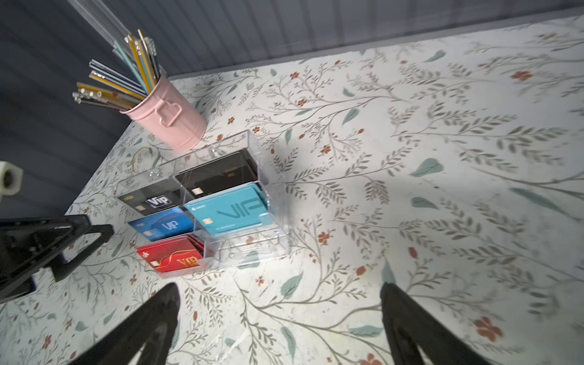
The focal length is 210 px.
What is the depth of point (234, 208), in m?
0.225
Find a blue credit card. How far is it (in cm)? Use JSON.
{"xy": [167, 223], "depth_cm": 25.3}
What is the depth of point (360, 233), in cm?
21.8
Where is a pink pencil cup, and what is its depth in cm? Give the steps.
Pixel: (165, 113)
Edge pixels: (152, 133), (187, 100)
Span in the image = √((187 − 152)² + (133 − 100)²) = 48 px
Physical span ≈ 8.3 cm
Depth = focal length × physical span / span in the image = 210 × 8.3 / 48 = 36.3 cm
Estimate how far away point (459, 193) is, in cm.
19.8
